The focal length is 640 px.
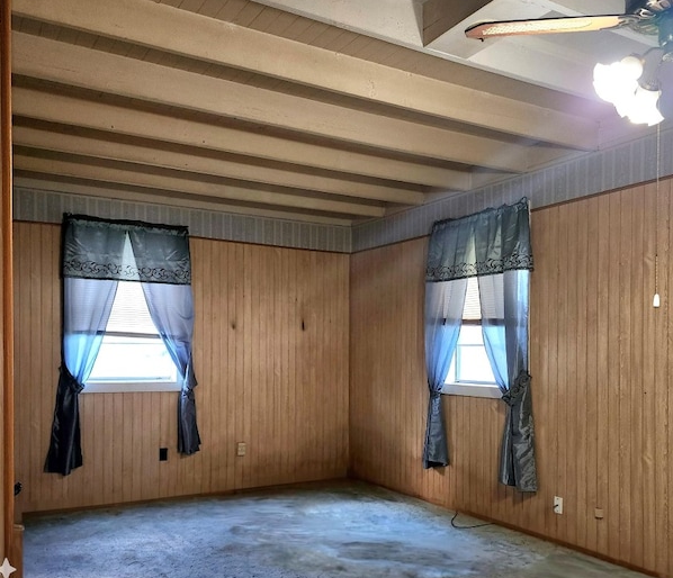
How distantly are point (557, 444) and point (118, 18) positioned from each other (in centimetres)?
394

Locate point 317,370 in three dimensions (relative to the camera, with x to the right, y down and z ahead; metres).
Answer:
(-0.20, 0.89, 6.93)

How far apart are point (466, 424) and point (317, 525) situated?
151 cm

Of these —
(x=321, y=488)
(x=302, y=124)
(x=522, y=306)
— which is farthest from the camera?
(x=321, y=488)

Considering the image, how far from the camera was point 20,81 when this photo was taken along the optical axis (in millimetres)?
3575

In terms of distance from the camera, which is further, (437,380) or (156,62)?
(437,380)

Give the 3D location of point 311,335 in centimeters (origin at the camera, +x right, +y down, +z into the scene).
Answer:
(-27, 51, 692)

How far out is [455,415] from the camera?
5625 mm

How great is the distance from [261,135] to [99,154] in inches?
46.5

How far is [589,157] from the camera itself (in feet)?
14.9

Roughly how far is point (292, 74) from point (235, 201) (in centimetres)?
288

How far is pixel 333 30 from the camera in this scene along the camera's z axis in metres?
3.12

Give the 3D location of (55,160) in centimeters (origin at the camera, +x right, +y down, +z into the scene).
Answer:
(-216, -99, 490)

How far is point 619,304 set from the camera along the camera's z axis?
14.1 feet

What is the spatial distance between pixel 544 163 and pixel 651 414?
6.40 ft

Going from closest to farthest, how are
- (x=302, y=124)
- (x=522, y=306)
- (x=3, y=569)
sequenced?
(x=3, y=569) → (x=302, y=124) → (x=522, y=306)

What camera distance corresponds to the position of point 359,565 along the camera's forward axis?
420 centimetres

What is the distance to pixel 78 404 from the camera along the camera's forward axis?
5.58 metres

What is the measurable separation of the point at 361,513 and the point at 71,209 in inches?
146

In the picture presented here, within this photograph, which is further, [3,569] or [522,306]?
[522,306]

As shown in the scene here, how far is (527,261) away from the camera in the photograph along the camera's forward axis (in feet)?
16.0

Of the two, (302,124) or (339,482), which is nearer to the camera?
(302,124)

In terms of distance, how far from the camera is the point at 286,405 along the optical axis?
6702 mm
